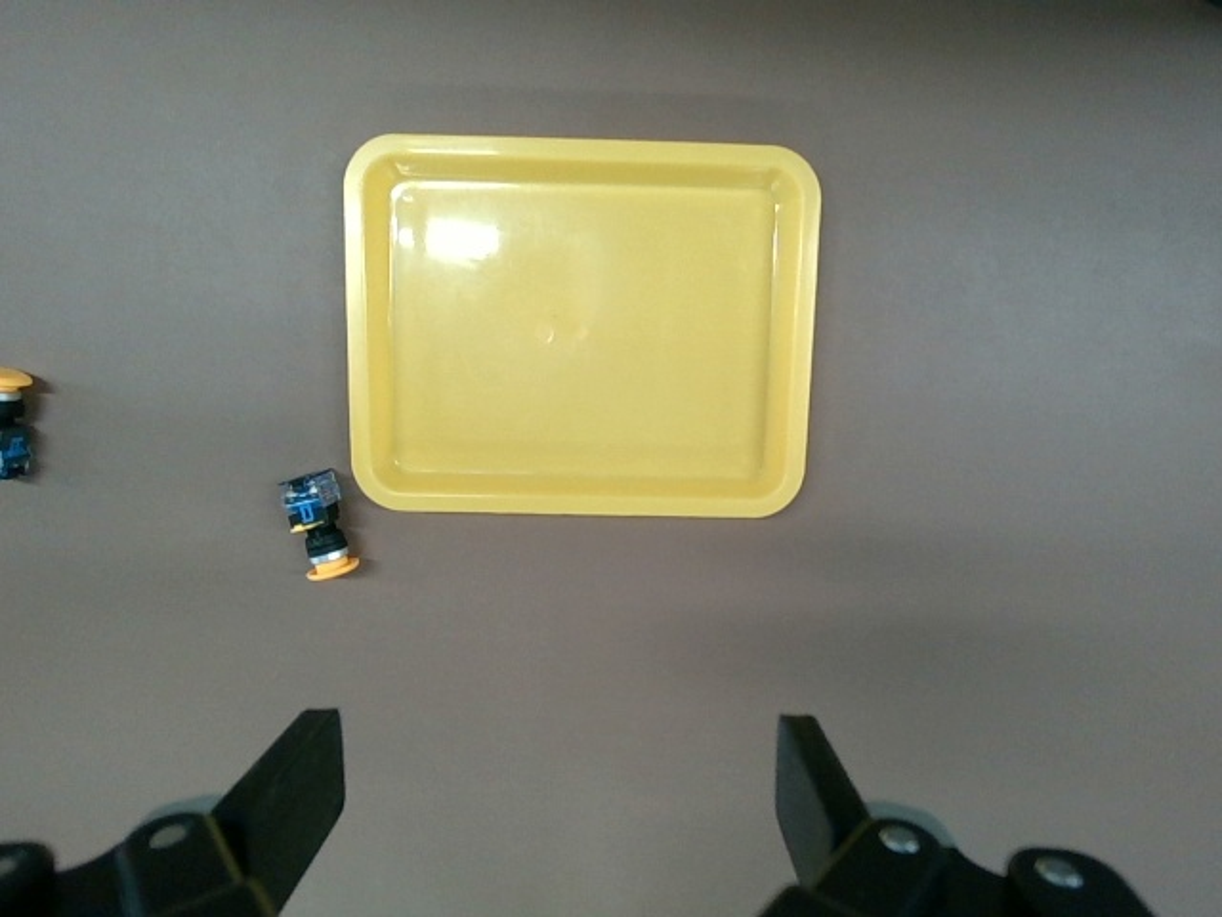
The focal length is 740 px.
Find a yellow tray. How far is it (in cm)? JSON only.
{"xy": [583, 314], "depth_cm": 55.3}
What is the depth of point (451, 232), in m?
0.542
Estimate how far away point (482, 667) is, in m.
0.594
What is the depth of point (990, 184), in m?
0.542
